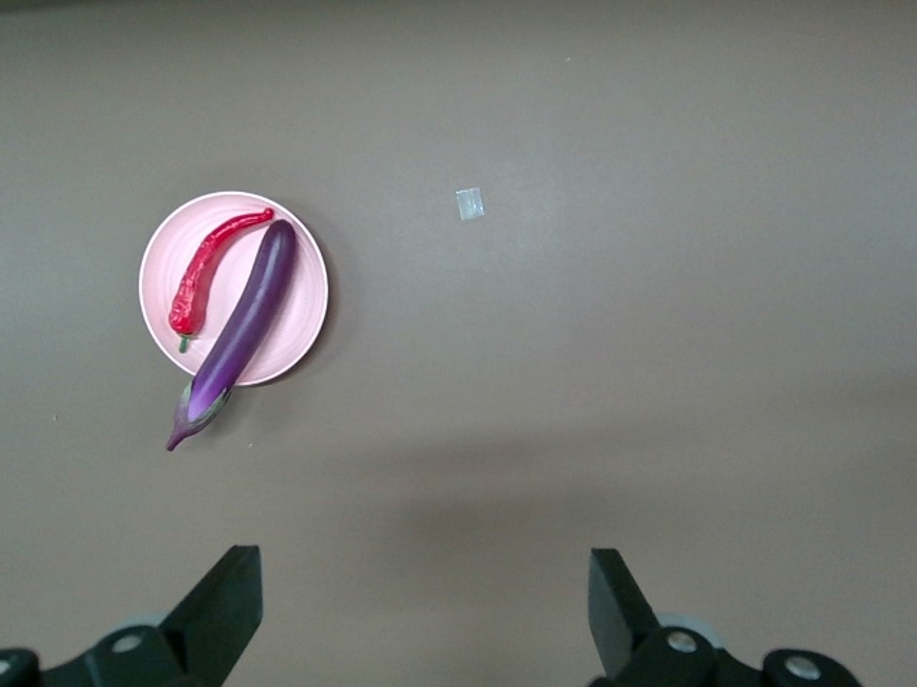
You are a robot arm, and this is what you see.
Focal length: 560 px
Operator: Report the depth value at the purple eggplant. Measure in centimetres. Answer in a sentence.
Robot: The depth is 54.6 centimetres.
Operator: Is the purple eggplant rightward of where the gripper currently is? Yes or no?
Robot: No.
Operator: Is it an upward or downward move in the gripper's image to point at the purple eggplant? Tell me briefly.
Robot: Up, toward the purple eggplant.
